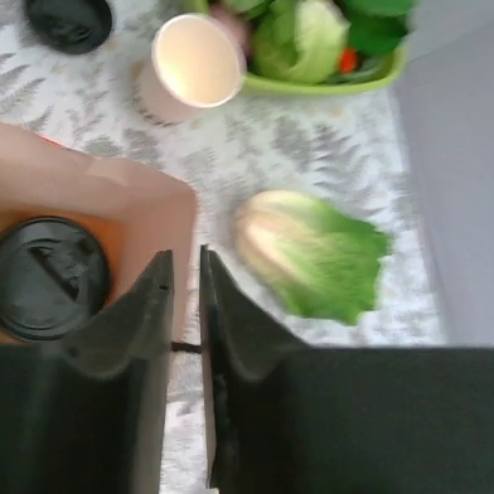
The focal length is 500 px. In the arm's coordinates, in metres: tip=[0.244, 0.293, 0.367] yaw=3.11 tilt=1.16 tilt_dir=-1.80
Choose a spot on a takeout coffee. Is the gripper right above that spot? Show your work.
Takeout coffee: pixel (45, 277)
Spot straight below the gripper: (62, 292)
Offset right in the image ≈ -0.011 m
Offset up in the image ≈ 0.010 m
Image right, in the arm's axes = (cos(yaw), sin(yaw)) = (cos(3.11), sin(3.11)) = (-1.000, 0.032)
Image up, in the arm's axes = (-sin(yaw), cos(yaw)) = (-0.032, -1.000)
Move = offset right × image right + offset up × image up = -0.011 × (-1.000, 0.032) + 0.010 × (-0.032, -1.000) = (0.011, -0.010) m
Goal = tip + move = (0.244, 0.293) + (0.011, -0.010) = (0.255, 0.283) m
Length of the move = √(0.011² + (-0.010)²) = 0.015 m
Lined up (within 0.02 m)? 0.015 < 0.02, so yes
